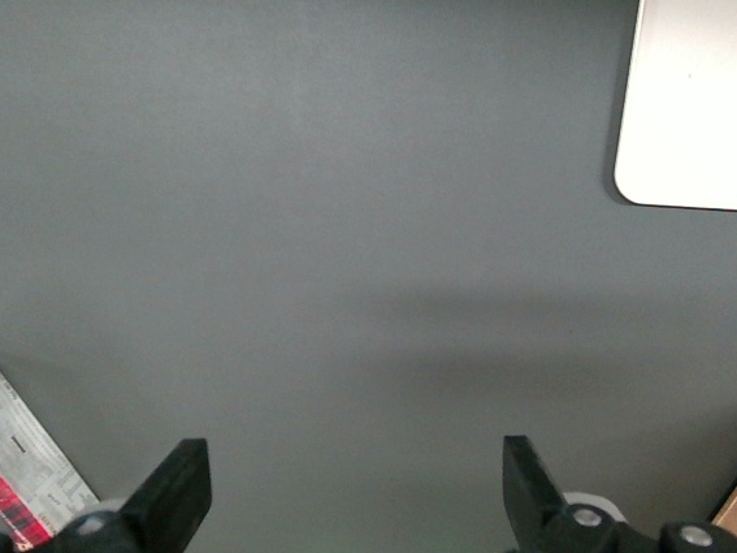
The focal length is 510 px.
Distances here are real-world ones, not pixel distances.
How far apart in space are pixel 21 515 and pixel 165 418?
0.167 metres

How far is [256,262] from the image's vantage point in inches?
22.67

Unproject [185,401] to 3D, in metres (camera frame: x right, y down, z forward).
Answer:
(-0.221, 0.151, 0.618)

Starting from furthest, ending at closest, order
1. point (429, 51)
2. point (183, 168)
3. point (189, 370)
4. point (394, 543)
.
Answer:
point (394, 543), point (189, 370), point (183, 168), point (429, 51)

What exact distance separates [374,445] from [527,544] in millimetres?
534

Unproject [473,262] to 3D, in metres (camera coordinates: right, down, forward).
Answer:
(0.120, -0.016, 0.567)

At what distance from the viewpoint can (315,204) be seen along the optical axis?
0.559 metres

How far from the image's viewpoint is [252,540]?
66.1 centimetres

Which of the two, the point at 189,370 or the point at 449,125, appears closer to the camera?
the point at 449,125

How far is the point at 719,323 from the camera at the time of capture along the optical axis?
57.4cm

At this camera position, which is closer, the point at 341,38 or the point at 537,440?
the point at 341,38

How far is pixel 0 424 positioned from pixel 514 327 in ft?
1.951

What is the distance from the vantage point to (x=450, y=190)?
550 millimetres

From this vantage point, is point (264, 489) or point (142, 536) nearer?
point (142, 536)

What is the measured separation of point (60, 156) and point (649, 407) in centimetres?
73.8

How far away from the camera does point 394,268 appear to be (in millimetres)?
573

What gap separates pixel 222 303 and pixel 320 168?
0.631 ft

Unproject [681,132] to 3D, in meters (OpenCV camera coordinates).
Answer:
(0.337, -0.155, 0.526)

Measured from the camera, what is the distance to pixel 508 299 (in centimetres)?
57.6

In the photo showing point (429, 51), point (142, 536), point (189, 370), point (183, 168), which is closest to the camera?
point (142, 536)

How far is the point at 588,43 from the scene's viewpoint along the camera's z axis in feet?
1.679

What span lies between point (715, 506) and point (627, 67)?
559 mm

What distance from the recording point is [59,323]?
23.61 inches
